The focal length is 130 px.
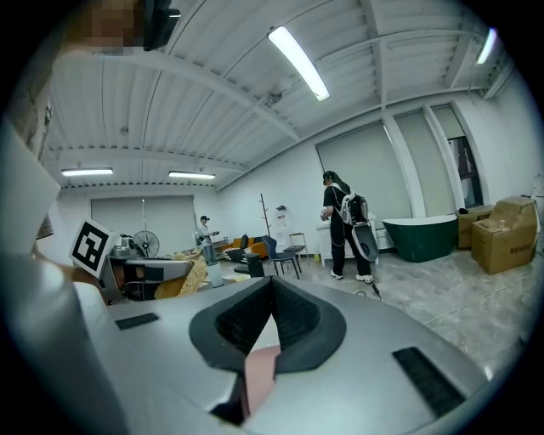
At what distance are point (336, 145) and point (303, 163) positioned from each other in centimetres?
85.6

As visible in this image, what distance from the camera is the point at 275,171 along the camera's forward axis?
3.390 m

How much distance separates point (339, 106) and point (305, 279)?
3.278 meters

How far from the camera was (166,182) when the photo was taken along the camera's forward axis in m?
3.428

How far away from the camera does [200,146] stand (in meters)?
2.390

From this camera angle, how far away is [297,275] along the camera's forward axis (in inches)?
83.08

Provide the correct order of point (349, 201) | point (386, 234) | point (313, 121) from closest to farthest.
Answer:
point (349, 201)
point (386, 234)
point (313, 121)

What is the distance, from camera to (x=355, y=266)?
1.863 meters

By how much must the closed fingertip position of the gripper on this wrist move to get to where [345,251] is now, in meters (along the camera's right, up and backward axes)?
(1.280, -0.571, -1.886)

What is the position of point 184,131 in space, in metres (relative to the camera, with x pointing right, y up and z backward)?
(-1.567, 1.514, -1.813)

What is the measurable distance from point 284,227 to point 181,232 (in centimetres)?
357.4

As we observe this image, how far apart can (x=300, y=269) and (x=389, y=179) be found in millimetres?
2468

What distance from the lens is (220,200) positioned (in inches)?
199.97

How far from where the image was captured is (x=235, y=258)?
3563 millimetres

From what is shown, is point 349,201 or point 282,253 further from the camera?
point 282,253

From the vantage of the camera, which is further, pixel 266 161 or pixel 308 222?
pixel 266 161

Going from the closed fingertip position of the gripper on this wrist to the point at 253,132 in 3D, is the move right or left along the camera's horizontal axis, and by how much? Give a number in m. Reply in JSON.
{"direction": "left", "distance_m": 0.370}

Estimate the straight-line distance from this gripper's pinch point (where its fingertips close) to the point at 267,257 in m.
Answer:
3.494

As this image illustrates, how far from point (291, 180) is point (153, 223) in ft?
14.586

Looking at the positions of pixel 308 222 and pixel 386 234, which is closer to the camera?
pixel 386 234

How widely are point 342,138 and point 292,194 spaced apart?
176.1 centimetres

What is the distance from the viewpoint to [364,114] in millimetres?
1928

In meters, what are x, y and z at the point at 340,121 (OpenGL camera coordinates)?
(1.403, 1.901, -2.096)

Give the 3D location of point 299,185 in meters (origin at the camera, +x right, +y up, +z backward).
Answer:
(0.675, 0.709, -3.019)

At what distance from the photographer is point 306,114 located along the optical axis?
2092mm

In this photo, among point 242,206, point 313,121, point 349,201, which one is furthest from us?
point 242,206

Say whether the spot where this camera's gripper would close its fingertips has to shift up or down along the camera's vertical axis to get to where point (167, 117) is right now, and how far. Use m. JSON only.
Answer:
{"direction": "up", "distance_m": 1.581}
